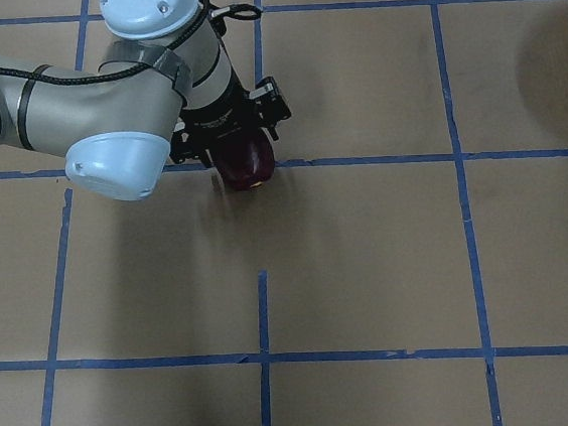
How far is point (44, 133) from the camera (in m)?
0.571
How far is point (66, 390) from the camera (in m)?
0.780
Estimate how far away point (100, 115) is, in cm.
55.6
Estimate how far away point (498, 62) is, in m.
0.929
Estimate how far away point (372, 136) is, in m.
0.894
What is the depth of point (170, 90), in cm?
57.6
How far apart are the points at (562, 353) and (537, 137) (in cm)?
26.5
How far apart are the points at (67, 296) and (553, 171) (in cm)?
60.5
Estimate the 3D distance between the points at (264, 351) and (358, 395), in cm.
11.2
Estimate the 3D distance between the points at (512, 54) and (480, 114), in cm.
10.3
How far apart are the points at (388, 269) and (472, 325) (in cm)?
11.1
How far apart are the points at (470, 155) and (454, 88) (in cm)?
9.7
